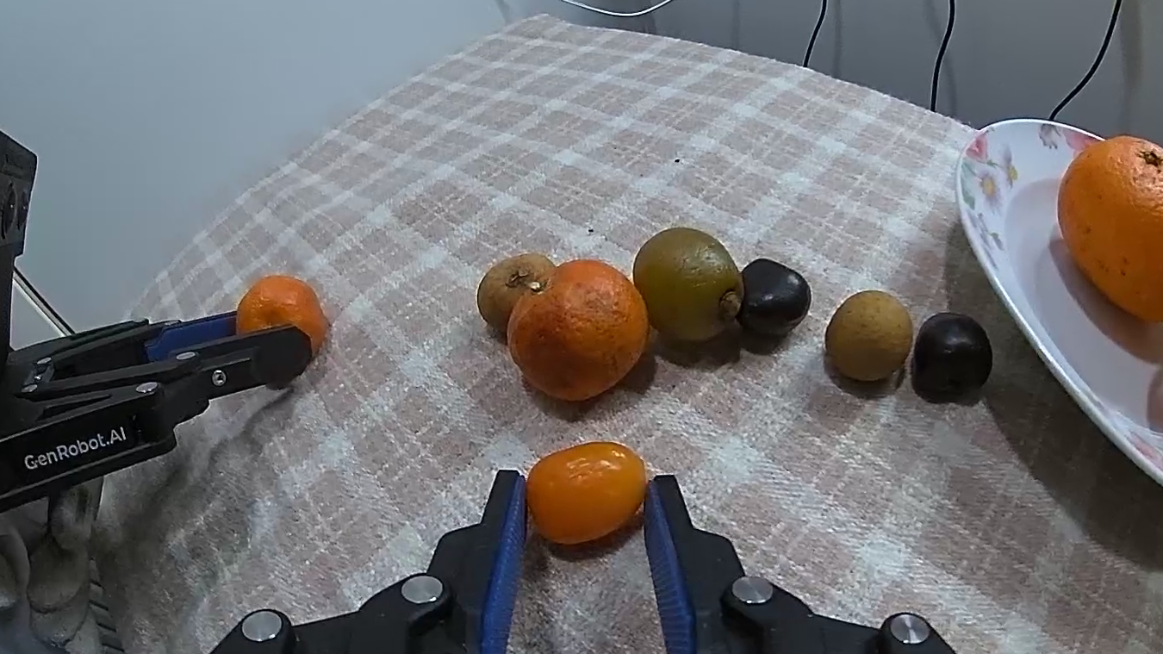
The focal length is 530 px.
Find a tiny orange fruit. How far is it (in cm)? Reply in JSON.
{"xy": [581, 489], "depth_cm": 11.4}
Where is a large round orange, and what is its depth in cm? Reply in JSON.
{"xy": [576, 334], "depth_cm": 13.2}
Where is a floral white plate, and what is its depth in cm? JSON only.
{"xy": [1007, 151], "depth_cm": 14.7}
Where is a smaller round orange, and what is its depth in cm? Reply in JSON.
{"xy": [280, 299], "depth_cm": 17.0}
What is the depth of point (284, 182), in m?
0.296
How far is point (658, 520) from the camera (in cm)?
10.1
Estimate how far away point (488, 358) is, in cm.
16.9
